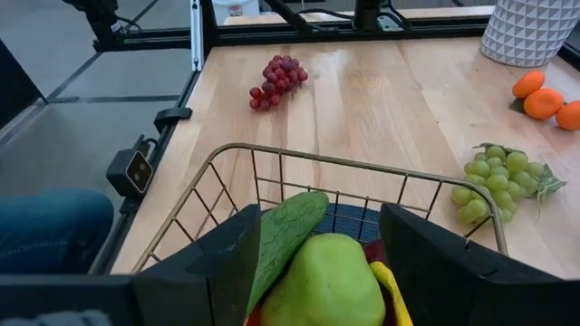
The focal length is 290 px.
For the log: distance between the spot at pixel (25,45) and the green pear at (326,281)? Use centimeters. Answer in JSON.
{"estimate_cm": 383.5}

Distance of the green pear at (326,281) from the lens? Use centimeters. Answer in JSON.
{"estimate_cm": 17.9}

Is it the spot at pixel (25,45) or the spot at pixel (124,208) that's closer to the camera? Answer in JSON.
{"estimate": "spot at pixel (124,208)"}

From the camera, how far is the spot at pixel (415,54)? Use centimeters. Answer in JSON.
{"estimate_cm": 61.0}

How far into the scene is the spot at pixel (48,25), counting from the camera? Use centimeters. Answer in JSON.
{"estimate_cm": 310.4}

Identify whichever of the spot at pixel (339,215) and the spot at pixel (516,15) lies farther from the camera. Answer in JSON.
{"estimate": "spot at pixel (516,15)"}

